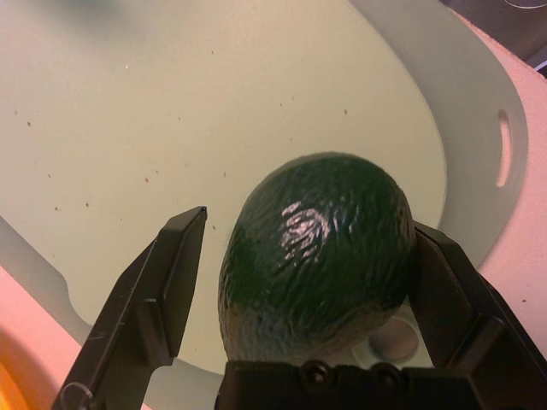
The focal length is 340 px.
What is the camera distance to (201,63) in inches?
5.93

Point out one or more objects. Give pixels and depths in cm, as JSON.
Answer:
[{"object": "dark green avocado", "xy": [320, 248], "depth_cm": 9.0}]

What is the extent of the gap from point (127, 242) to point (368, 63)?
0.136m

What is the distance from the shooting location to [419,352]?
5.63 inches

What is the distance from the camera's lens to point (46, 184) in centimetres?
17.5

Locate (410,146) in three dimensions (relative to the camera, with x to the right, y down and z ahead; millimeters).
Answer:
(54, -24, 133)

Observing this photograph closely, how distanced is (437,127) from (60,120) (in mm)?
177

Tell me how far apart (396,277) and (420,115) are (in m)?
0.069

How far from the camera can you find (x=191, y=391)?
0.549 feet

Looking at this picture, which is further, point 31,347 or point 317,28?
point 31,347

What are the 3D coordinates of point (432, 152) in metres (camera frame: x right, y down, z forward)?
(0.062, -0.021, 0.132)

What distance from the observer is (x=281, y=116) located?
0.144m

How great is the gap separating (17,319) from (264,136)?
0.570 feet

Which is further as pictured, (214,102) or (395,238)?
(214,102)

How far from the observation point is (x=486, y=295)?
0.264 feet

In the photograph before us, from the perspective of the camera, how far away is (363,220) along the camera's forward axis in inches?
3.56

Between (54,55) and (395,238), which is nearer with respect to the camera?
(395,238)

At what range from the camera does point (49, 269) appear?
0.180m
